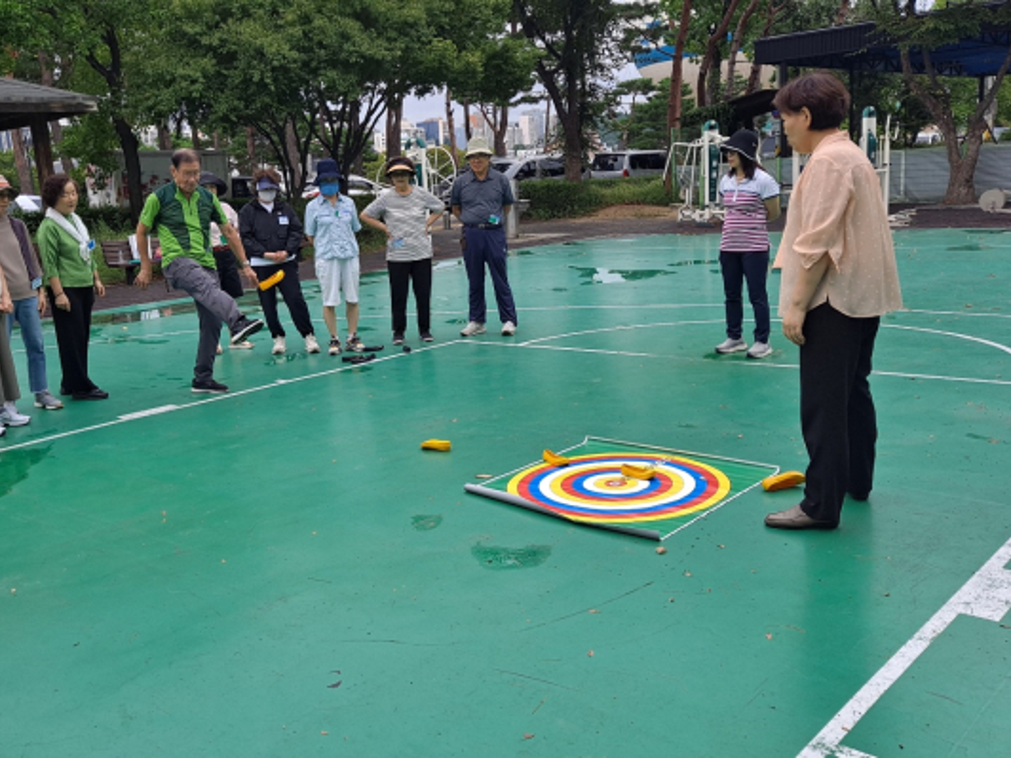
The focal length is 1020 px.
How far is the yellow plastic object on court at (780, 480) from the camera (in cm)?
514.1
